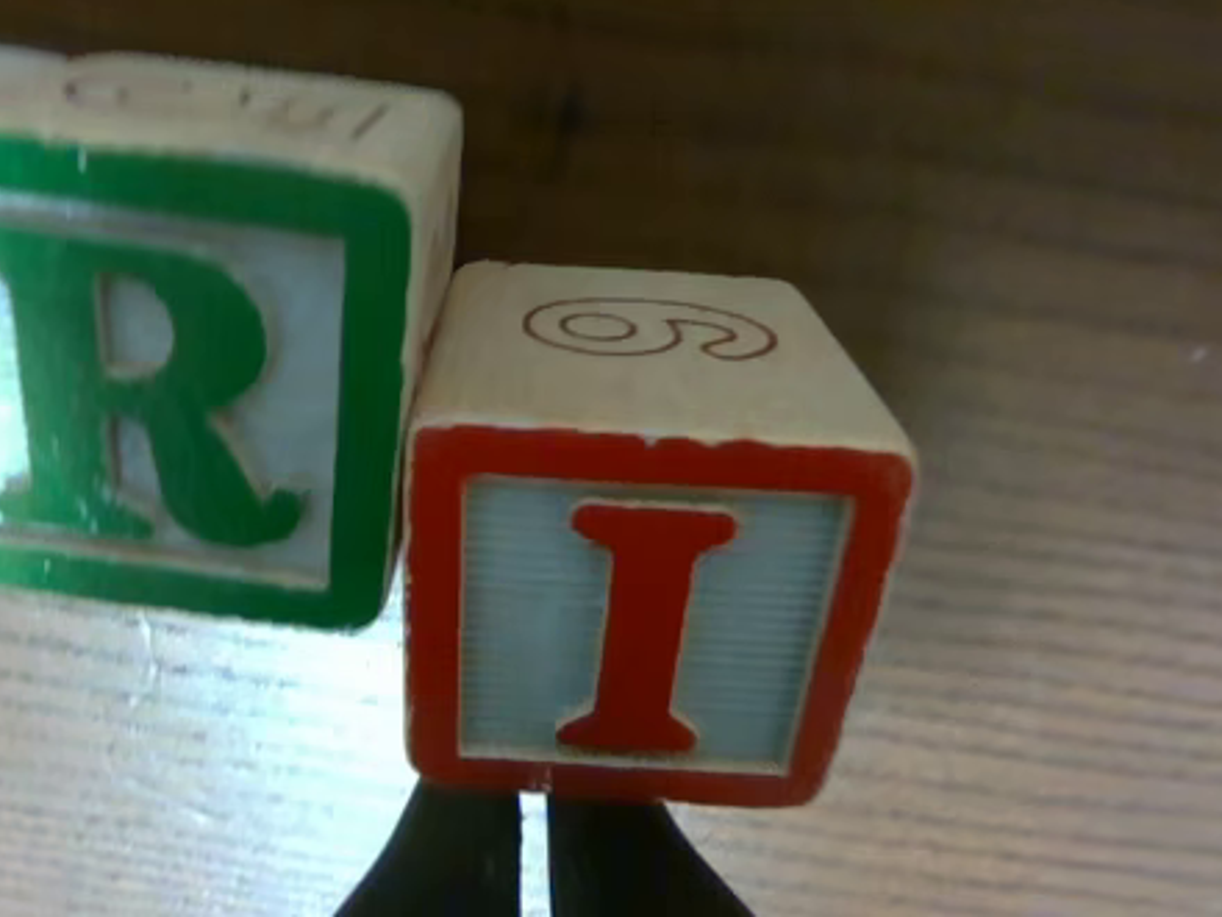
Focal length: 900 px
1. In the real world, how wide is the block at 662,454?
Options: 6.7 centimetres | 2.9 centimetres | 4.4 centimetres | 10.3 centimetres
2.9 centimetres
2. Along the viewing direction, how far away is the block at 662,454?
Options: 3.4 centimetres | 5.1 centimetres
5.1 centimetres
